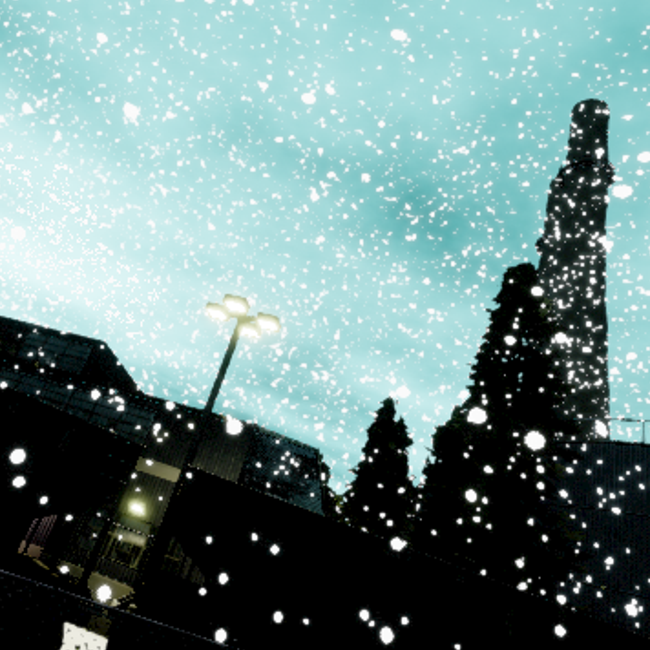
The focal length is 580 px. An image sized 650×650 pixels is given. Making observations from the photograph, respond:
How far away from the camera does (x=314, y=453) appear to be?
33687 millimetres

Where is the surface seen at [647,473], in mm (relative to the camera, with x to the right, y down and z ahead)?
(13712, 6227, 27766)

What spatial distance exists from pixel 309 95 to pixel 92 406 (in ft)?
68.1

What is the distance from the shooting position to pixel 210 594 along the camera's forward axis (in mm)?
12310

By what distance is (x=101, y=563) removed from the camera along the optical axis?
2035 centimetres

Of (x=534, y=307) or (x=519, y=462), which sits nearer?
(x=519, y=462)

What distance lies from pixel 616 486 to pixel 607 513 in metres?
1.26

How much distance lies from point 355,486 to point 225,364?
23.5 ft

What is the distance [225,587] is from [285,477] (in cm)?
1631

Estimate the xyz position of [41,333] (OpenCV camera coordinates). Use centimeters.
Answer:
(-1441, 38, 2837)

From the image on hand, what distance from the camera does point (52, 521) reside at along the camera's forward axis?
2314 centimetres

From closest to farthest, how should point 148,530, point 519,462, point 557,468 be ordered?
point 148,530 → point 519,462 → point 557,468

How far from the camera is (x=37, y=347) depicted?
28.1 m

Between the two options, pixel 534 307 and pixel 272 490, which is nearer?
pixel 272 490

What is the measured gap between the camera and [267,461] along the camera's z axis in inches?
963

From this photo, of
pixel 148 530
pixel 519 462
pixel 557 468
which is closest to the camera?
pixel 148 530

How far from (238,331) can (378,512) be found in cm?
917

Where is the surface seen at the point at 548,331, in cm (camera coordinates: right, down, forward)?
(1022, 13, 2866)

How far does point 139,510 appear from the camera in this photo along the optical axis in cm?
2081

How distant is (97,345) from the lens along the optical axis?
27.6m

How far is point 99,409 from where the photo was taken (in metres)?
23.0

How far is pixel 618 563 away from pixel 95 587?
20.9m
